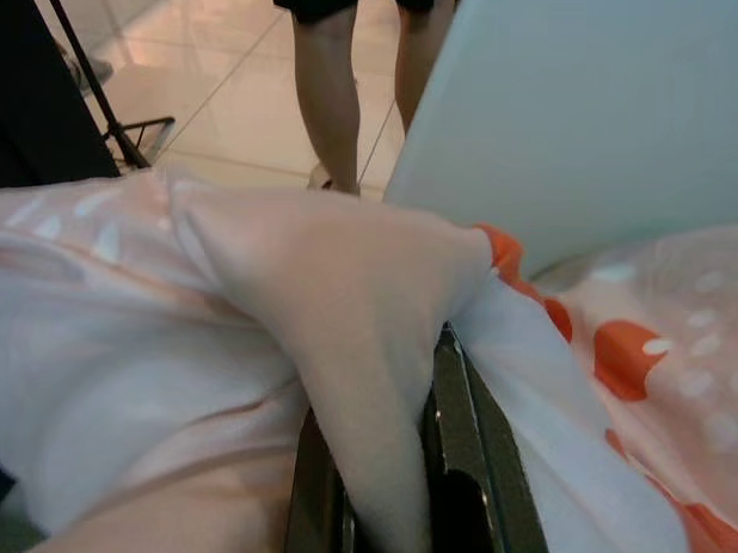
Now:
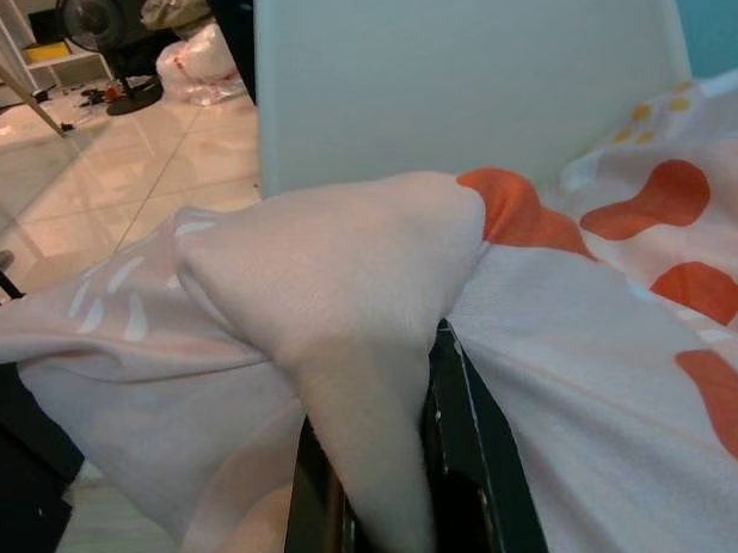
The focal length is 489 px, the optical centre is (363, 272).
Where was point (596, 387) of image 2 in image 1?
hidden
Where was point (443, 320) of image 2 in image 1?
on the gripper
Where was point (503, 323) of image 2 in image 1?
hidden
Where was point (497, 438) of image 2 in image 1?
on the gripper
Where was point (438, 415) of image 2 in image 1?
on the gripper
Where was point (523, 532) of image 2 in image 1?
on the gripper
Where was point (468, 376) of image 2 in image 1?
on the gripper
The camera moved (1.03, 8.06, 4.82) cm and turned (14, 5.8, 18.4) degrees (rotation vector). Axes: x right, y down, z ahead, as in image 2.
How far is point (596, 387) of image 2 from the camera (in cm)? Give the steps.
Same point in image 1: hidden, so can't triangulate
Depth ≈ 9.5 cm
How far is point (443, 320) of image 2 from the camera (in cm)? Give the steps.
Same point in image 1: it moves with the camera, so can't triangulate
Depth ≈ 9.5 cm
